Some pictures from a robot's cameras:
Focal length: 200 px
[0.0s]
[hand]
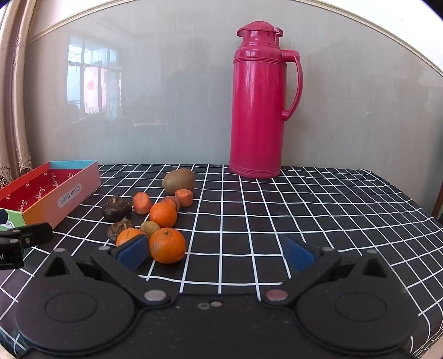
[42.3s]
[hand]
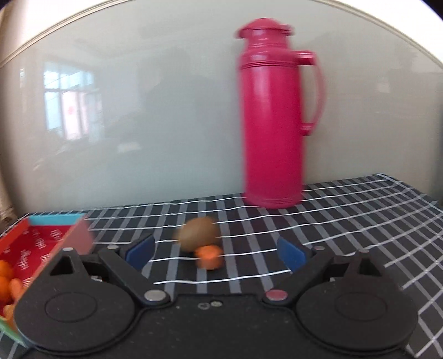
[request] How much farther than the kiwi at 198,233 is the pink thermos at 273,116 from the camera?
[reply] 0.073 m
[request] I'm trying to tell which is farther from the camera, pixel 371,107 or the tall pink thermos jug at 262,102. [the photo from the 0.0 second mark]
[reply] pixel 371,107
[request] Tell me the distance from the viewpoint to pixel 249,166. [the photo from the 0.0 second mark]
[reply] 0.476 m
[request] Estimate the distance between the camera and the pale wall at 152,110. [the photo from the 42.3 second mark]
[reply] 0.434 m
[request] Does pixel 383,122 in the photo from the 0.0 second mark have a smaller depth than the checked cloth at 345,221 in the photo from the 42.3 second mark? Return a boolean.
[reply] false
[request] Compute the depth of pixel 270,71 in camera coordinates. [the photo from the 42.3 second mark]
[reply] 0.316 m
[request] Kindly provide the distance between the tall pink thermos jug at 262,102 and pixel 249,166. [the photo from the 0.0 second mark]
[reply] 0.151 m
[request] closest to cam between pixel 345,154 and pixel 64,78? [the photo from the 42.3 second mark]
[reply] pixel 64,78
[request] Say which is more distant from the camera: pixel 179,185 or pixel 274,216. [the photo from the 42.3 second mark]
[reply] pixel 179,185
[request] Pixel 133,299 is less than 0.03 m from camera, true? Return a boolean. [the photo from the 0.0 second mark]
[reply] false
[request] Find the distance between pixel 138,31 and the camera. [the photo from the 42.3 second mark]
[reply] 0.361 m
